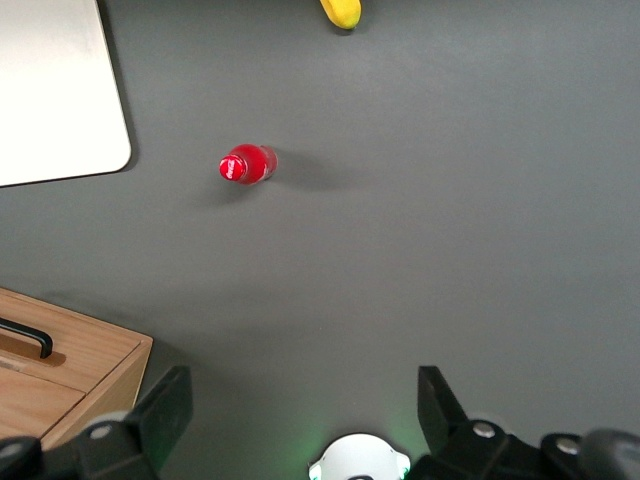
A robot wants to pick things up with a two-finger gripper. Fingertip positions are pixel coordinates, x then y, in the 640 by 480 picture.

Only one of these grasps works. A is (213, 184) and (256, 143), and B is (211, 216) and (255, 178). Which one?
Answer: A

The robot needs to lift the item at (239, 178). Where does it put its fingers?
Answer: [[229, 195], [256, 143]]

